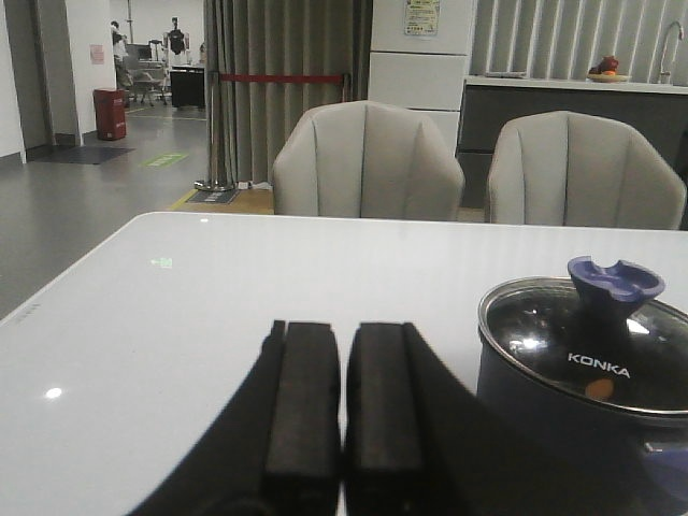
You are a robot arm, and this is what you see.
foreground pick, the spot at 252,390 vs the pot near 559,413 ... spot at 252,390
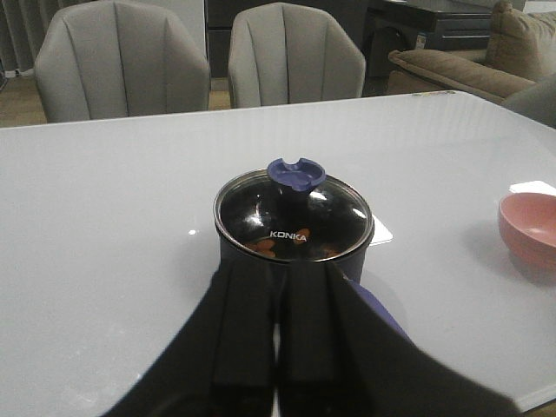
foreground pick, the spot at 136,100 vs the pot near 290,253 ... pot near 290,253
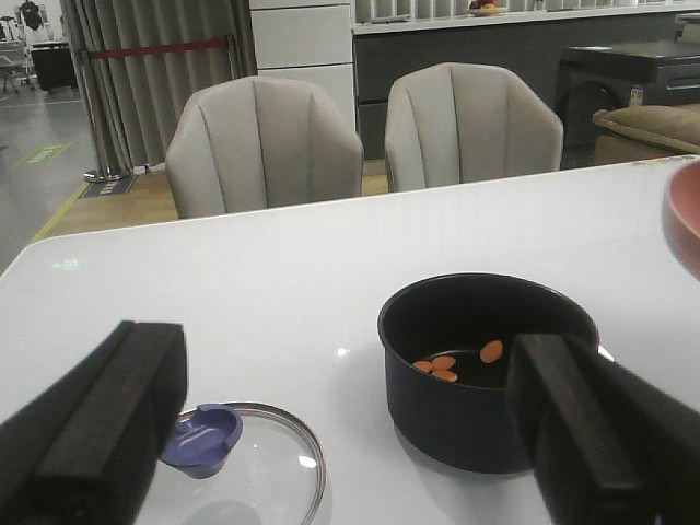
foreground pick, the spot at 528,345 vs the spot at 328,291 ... spot at 528,345
